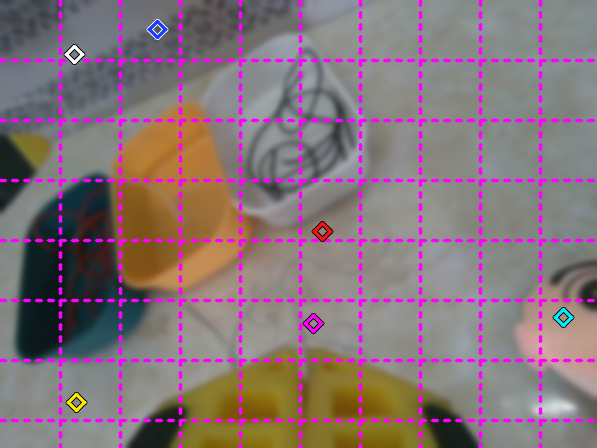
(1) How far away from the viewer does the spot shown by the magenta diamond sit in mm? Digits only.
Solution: 367
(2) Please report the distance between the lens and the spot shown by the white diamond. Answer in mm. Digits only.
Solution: 585
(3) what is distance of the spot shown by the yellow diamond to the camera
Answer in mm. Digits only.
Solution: 452
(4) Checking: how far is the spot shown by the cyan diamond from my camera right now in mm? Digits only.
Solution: 220
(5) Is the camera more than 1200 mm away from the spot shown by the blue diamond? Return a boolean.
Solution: False
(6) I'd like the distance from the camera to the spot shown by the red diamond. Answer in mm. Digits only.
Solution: 408
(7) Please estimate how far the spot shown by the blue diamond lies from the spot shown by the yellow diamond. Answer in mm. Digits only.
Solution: 533
